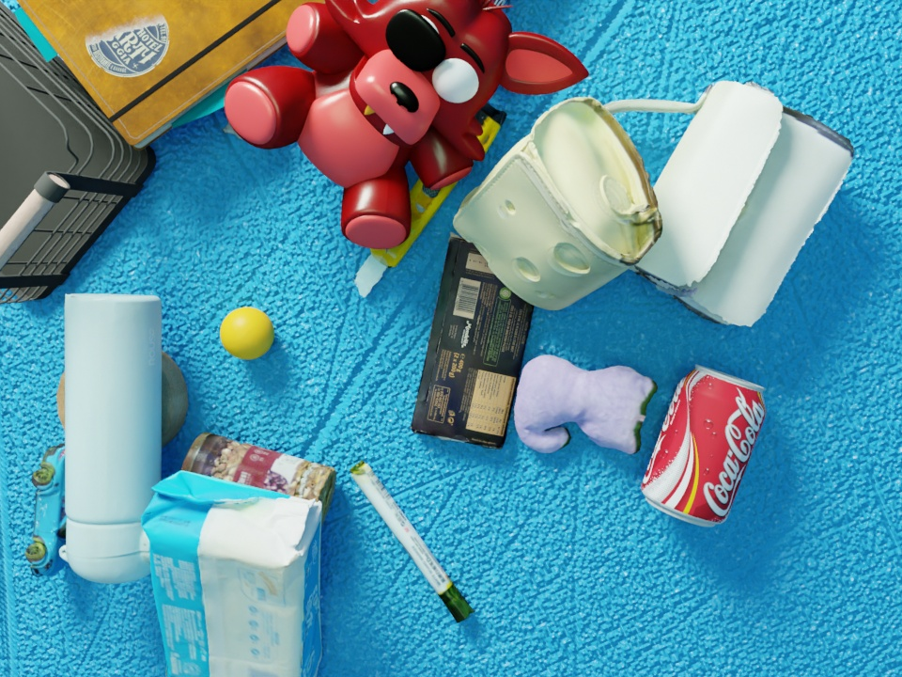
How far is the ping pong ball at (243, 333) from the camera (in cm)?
65.6
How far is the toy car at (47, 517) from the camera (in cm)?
67.7
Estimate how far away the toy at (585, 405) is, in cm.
64.1
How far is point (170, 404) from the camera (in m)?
0.662
